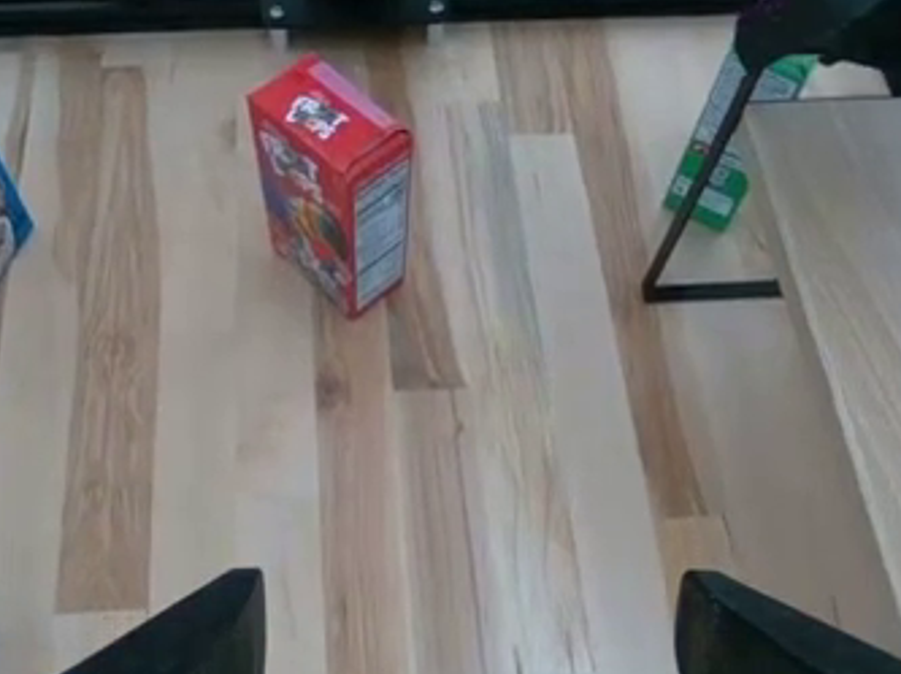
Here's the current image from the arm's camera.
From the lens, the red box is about 40.8 centimetres away.
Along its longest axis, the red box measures 13.3 centimetres.
